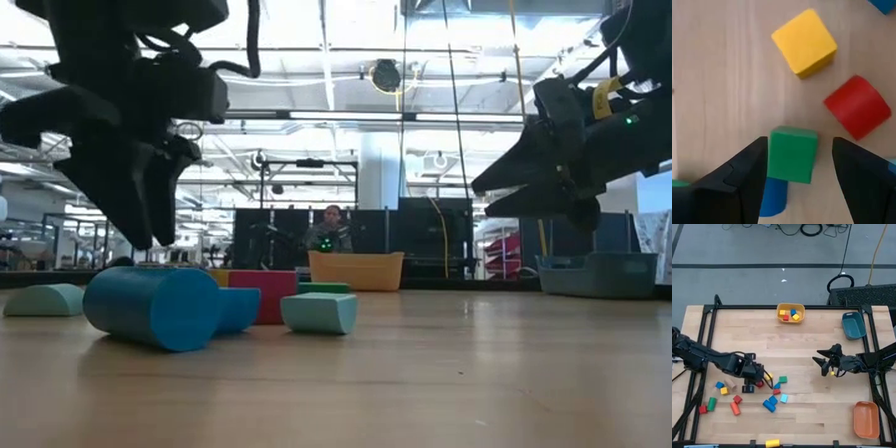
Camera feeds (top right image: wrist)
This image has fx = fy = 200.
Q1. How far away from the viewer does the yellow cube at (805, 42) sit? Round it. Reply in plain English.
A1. About 12 cm from the camera.

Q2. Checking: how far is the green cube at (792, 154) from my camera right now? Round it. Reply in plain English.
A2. 12 cm or so.

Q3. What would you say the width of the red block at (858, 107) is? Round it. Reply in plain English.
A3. I'd say 3 cm.

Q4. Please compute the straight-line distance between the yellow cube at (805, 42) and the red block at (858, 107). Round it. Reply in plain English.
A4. 5 cm or so.

